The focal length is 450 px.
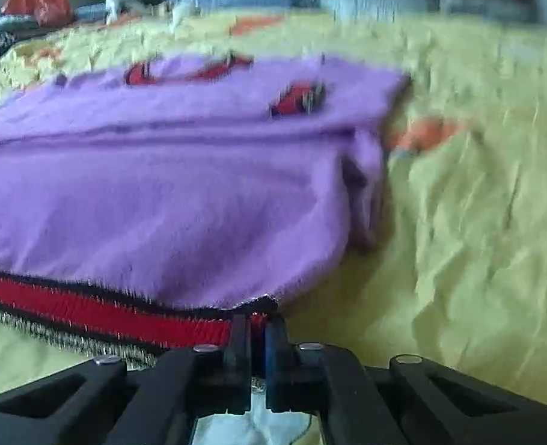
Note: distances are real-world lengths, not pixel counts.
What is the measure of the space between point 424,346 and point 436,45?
1.549 feet

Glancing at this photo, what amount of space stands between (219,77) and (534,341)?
15.99 inches

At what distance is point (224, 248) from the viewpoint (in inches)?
8.79

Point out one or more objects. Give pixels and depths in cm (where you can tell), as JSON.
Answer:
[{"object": "red hem band", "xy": [51, 293]}, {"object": "sweater", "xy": [154, 179], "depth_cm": 28.8}]

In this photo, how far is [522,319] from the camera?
160 millimetres

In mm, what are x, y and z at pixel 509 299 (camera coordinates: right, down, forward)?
(100, 32, 170)

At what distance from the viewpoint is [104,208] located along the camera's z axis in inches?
10.41

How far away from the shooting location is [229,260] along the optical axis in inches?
8.48

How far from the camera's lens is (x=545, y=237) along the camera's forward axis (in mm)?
198

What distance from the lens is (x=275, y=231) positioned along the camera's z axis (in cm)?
23.2

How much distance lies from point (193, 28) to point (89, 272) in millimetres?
670

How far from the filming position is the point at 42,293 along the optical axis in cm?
20.4

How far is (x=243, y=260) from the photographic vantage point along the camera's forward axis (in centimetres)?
21.5

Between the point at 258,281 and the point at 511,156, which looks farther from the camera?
the point at 511,156

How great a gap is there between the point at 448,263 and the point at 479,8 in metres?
1.956

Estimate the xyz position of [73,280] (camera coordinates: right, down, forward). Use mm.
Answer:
(-102, 30, 212)

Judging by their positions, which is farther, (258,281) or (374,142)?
(374,142)

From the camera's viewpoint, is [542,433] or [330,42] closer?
[542,433]
